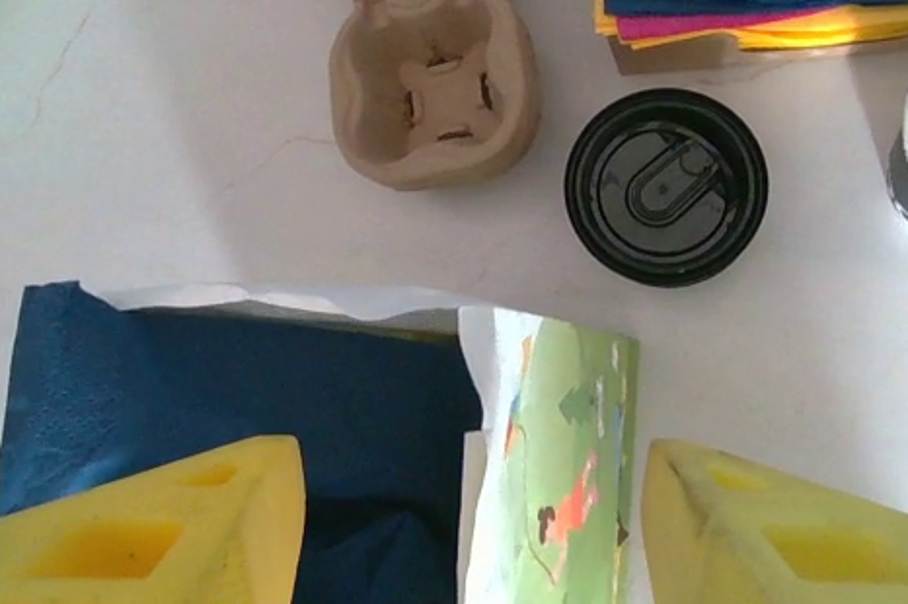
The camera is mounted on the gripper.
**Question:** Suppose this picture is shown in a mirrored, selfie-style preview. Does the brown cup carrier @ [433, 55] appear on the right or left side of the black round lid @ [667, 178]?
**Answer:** Right.

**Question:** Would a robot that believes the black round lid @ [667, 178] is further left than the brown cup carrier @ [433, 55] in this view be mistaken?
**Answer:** Yes.

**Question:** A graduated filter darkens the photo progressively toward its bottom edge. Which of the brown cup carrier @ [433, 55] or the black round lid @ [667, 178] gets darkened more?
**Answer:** The black round lid.

